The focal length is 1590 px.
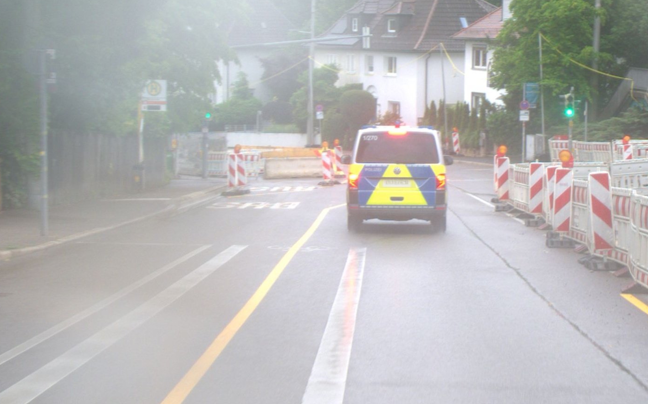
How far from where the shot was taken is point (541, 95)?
7098 centimetres

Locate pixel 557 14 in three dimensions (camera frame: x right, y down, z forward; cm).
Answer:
(1054, -843, 7188)

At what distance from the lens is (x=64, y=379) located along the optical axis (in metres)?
10.8

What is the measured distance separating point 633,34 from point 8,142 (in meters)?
46.1

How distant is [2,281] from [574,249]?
1079 centimetres

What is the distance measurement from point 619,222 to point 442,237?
7031 mm

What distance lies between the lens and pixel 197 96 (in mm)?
52653

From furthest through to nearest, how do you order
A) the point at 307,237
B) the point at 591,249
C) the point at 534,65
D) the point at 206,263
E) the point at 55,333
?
the point at 534,65
the point at 307,237
the point at 591,249
the point at 206,263
the point at 55,333

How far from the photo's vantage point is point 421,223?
2841cm

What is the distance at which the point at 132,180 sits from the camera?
45.3 m

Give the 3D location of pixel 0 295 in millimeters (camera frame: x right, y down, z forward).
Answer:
(-3351, 969, 16472)

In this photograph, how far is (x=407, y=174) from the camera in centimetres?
2837

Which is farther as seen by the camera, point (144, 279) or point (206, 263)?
point (206, 263)

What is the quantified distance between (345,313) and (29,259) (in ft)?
23.8

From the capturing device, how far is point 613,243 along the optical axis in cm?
2115

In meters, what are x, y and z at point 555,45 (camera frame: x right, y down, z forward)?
(10.49, -7.07, 72.03)

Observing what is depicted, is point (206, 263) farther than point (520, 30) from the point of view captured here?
No

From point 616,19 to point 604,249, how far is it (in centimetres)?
5078

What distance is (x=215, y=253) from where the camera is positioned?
23.2 meters

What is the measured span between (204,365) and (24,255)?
33.9ft

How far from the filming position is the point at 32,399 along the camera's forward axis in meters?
9.65

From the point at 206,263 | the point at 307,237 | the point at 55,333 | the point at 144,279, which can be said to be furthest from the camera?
the point at 307,237
